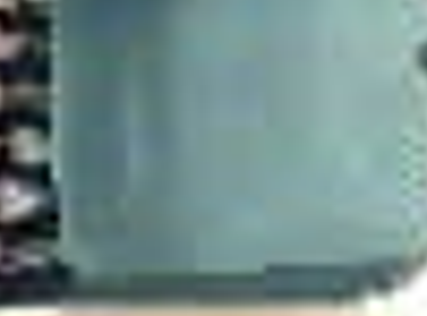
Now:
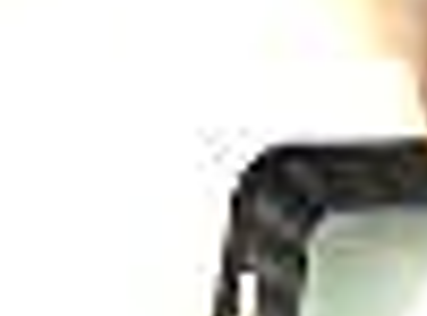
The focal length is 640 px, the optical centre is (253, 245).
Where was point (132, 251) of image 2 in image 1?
out of view
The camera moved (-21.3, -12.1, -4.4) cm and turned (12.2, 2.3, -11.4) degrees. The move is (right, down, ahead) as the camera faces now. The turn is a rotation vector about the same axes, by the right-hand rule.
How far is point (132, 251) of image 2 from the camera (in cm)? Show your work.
In image 1: out of view, so can't triangulate
Depth by eye ≈ 68.5 cm
